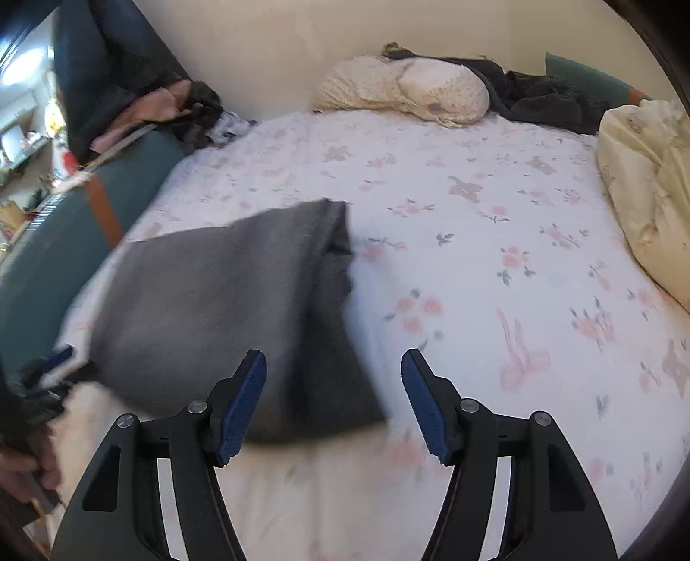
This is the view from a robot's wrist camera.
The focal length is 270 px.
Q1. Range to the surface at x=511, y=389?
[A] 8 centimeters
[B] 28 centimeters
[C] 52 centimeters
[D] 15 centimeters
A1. [D]

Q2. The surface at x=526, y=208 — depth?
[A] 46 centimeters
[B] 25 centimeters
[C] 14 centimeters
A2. [B]

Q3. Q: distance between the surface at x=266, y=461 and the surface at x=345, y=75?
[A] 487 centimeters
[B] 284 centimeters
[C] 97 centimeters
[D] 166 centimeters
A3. [C]

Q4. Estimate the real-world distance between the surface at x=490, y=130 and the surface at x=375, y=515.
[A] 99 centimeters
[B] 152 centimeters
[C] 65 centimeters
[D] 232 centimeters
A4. [C]

